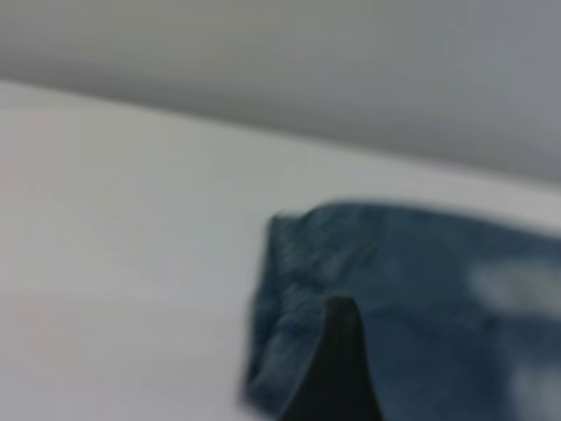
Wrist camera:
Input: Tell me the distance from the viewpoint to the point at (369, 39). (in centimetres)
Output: about 60.7 cm
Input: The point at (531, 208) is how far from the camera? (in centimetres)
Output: about 64.3 cm
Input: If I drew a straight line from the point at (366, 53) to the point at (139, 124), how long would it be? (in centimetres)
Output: about 26.9 cm
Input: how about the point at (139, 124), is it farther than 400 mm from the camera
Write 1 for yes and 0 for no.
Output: 1
